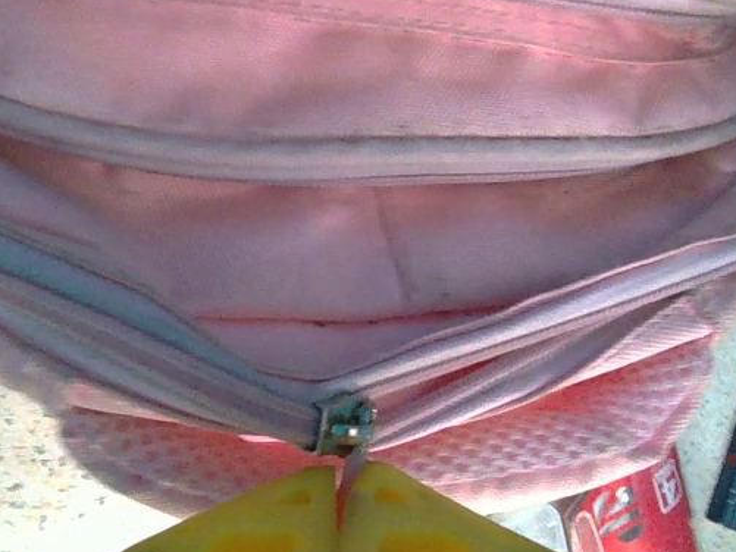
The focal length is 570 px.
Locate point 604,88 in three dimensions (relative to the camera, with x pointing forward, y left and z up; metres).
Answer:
(0.127, -0.051, 0.040)

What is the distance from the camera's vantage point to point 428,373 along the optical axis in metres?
0.10

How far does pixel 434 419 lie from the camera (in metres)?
0.10

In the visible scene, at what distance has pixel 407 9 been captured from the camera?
11.0cm

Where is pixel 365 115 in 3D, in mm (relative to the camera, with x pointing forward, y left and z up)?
(111, 1, 31)

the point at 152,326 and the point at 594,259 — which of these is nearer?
the point at 152,326

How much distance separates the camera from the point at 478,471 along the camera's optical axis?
107mm

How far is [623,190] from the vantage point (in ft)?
0.46

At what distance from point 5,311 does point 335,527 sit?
6.1 cm

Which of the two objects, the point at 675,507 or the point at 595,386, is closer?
the point at 595,386

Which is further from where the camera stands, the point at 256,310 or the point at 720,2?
the point at 720,2

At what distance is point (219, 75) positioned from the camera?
0.337 ft

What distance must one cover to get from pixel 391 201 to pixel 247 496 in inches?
2.67

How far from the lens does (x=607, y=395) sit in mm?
119

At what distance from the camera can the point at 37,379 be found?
0.09 metres

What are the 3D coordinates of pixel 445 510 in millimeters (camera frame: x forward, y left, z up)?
(75, -10, -31)

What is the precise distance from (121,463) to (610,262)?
4.15 inches

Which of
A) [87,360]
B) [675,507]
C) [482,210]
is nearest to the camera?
[87,360]

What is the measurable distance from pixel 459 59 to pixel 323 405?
74 mm

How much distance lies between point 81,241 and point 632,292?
0.340 ft

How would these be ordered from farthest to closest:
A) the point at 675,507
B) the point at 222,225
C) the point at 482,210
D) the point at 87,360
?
the point at 675,507 > the point at 482,210 > the point at 222,225 > the point at 87,360

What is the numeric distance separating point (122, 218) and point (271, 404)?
4.4 cm

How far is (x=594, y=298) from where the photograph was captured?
11.3cm
